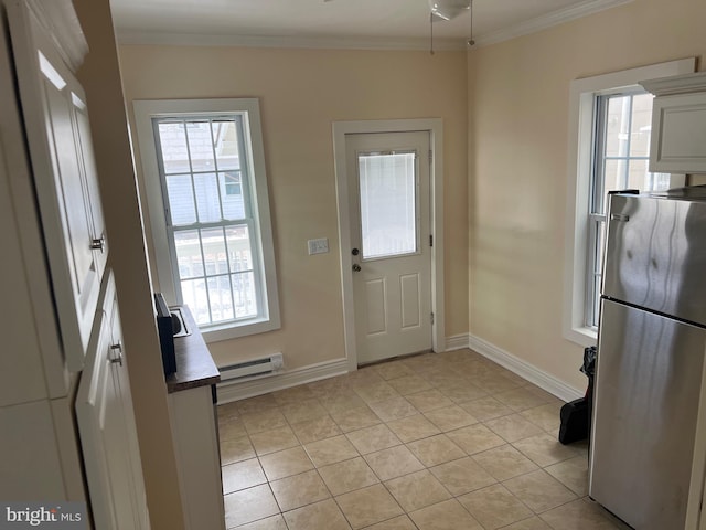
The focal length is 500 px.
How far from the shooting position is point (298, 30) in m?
3.39

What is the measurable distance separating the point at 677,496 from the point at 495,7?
276 cm

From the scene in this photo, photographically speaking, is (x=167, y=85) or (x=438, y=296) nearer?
(x=167, y=85)

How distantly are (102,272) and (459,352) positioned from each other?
3.79 m

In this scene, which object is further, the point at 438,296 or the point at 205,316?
the point at 438,296

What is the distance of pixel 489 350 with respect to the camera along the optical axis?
14.5 ft

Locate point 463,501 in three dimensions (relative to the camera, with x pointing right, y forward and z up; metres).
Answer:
(0.59, 2.68, -1.26)

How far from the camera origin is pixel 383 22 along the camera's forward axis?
3.31 metres

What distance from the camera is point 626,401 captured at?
2.34 metres

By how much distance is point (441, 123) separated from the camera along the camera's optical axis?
4.17m

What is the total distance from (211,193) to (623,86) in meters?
2.72

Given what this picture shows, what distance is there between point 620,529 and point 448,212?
8.63 ft

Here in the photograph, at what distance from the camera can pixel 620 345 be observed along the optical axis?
2.33 metres

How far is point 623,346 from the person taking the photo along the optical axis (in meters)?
2.32

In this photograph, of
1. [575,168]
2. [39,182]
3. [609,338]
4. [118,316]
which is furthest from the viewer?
[575,168]

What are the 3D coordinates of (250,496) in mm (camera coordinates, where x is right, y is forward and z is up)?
(-567, 2789, -1284)

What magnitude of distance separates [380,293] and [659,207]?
2523 mm

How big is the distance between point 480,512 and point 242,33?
10.7 feet

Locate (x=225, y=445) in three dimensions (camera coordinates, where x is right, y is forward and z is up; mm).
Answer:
(-834, 3285, -1180)

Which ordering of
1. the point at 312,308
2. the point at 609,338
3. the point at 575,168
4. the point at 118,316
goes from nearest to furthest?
the point at 118,316, the point at 609,338, the point at 575,168, the point at 312,308

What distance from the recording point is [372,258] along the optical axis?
4.24 m

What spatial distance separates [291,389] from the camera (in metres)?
4.04

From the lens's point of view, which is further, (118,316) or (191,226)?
(191,226)
